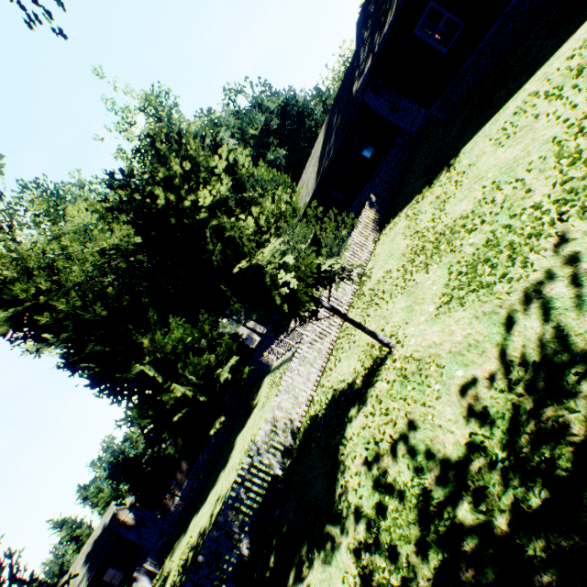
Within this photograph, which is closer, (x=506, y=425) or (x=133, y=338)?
(x=506, y=425)

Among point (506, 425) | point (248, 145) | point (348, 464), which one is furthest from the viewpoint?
point (248, 145)

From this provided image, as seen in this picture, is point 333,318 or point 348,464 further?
point 333,318

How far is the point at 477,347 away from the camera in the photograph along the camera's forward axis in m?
4.89

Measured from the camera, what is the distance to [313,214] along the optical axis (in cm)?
738

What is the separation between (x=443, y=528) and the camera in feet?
12.5

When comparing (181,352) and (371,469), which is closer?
(371,469)

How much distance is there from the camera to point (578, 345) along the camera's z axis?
3479 mm

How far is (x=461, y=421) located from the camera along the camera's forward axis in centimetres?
444

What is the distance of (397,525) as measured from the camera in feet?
14.6

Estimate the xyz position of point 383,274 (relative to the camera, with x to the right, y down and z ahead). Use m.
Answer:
(3.32, -0.69, 10.77)

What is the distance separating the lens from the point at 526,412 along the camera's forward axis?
363cm

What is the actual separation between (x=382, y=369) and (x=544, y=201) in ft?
14.7

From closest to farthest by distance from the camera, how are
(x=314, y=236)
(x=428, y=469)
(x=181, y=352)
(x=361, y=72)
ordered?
(x=428, y=469) → (x=361, y=72) → (x=181, y=352) → (x=314, y=236)

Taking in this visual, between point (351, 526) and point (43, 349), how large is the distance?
76.0ft

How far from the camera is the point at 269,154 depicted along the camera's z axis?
32750mm

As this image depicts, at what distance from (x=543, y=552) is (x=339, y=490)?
4.12 metres

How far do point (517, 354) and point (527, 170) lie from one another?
3966mm

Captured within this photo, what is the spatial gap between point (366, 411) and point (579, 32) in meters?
10.3

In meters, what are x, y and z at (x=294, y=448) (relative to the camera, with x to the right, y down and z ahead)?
(0.04, 5.01, 9.52)

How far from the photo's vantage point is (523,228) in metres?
5.05

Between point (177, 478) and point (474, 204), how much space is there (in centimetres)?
3772

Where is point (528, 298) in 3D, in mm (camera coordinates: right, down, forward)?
(3400, 73, 4242)
